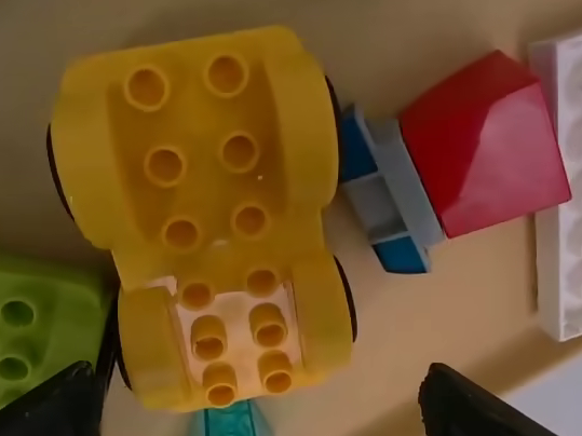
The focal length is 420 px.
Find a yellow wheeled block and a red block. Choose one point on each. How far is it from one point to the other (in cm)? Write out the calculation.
Yellow wheeled block: at (195, 147), depth: about 9.0 cm
Red block: at (478, 133), depth: about 9.7 cm
Difference across the image: about 6.5 cm
Depth difference = 9.7 - 9.0 = 0.7 cm
Straight-line distance = sqrt(difference across the image^2 + depth difference^2) = sqrt(6.5^2 + 0.7^2) = 6.5 cm
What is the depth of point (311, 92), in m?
0.08
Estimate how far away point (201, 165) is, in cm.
9.2
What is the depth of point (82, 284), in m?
0.10
